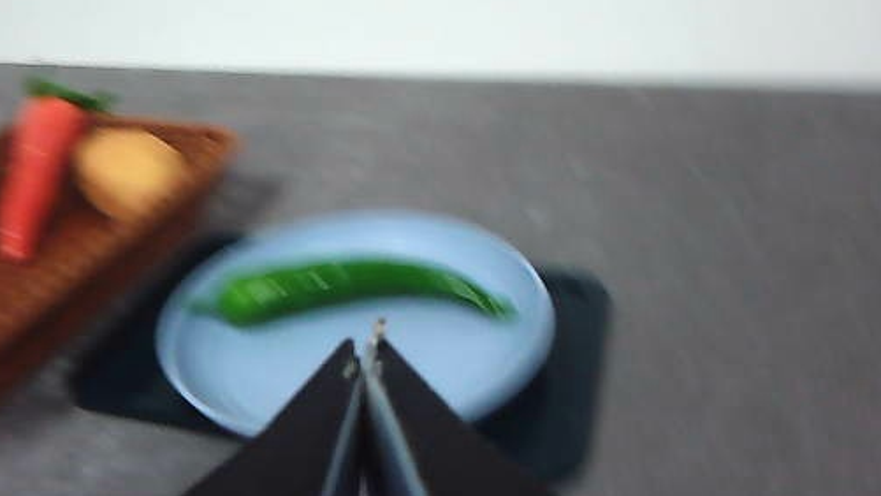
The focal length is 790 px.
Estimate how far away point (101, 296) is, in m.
0.466
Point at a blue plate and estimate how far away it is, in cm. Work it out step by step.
Pixel: (238, 372)
Edge pixels: (157, 334), (550, 306)
Span in the image = sqrt((550 - 157)^2 + (334 - 306)^2) = 394 px
Actual span: about 20.1 cm
Depth = focal length * actual span / span in the image = 790 * 20.1 / 394 = 40.3 cm
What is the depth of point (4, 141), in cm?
57.0
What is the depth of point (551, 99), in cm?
70.5
